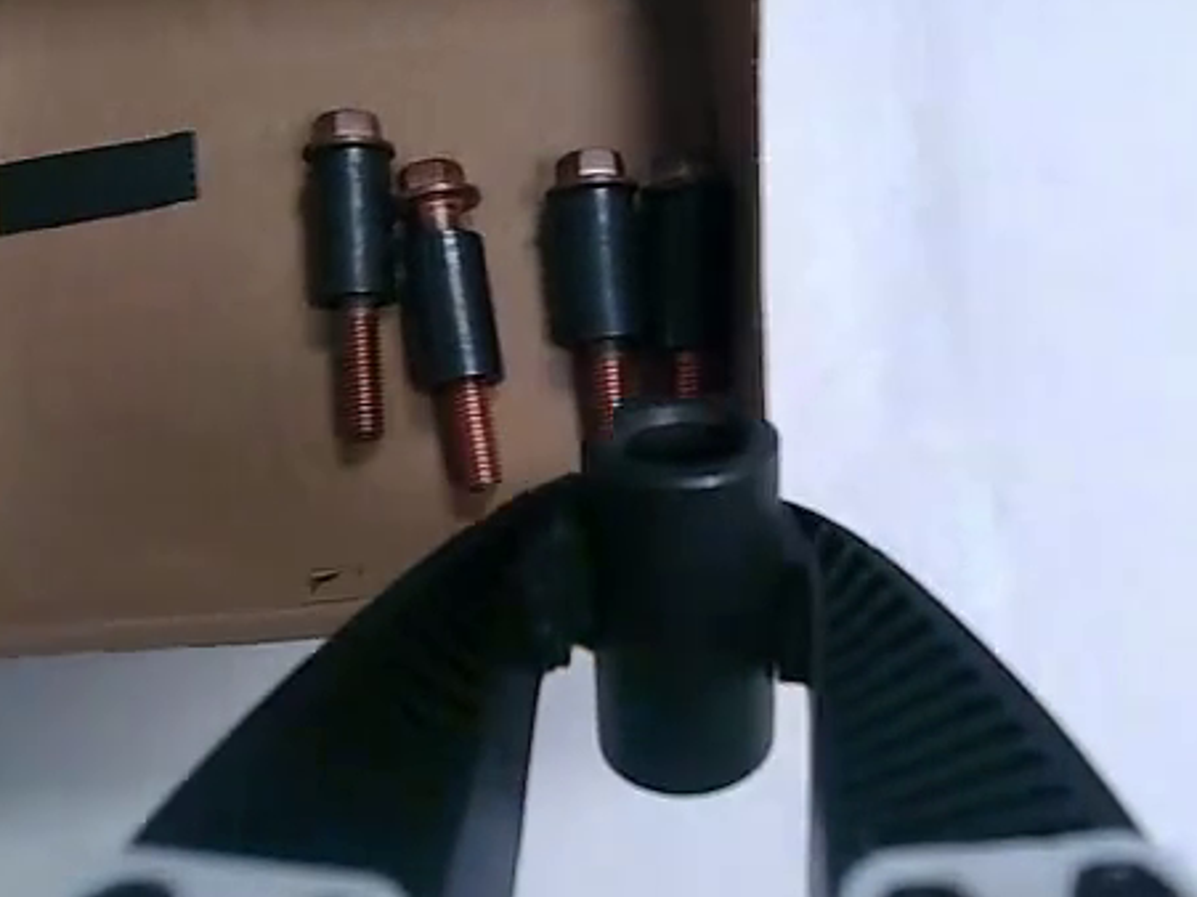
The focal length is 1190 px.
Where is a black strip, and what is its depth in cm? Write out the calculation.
Pixel: (96, 184)
Edges: (88, 150), (99, 218)
Size in the image = sqrt((99 - 88)^2 + (218 - 150)^2) = 69 px
Real size ≈ 1.7 cm
Depth = focal length * real size / size in the image = 1190 * 1.7 / 69 = 29.3 cm
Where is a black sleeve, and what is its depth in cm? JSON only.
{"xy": [686, 648], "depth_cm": 12.6}
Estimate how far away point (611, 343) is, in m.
0.25
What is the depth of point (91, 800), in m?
0.25
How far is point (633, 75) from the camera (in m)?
0.28
